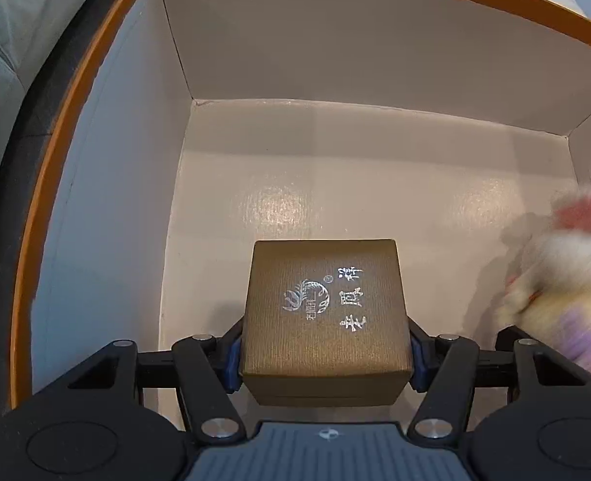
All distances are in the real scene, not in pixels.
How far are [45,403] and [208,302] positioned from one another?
0.126m

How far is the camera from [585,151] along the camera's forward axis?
0.635ft

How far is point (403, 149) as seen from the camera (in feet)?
0.679

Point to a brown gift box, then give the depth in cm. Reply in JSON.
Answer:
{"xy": [326, 319], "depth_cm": 10.8}

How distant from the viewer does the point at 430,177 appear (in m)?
0.204

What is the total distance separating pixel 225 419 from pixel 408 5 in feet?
0.565

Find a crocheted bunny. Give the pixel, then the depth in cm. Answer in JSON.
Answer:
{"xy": [574, 280], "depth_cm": 12.0}

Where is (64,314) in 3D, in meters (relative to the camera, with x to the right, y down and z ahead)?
(-0.071, 0.022, 0.094)

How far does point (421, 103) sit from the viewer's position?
20.7 centimetres

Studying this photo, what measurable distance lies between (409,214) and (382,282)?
0.093 metres

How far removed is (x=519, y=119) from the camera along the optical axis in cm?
20.6

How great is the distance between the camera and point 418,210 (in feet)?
0.648

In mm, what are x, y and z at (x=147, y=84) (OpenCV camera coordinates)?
(-68, -69, 144)

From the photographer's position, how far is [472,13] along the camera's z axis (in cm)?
13.3

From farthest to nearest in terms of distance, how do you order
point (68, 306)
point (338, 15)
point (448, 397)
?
point (338, 15) → point (68, 306) → point (448, 397)

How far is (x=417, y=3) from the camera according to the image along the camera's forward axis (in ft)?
0.441

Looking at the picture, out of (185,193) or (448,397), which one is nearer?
(448,397)

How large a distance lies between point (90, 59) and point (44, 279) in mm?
69

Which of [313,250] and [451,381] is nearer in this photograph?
[451,381]
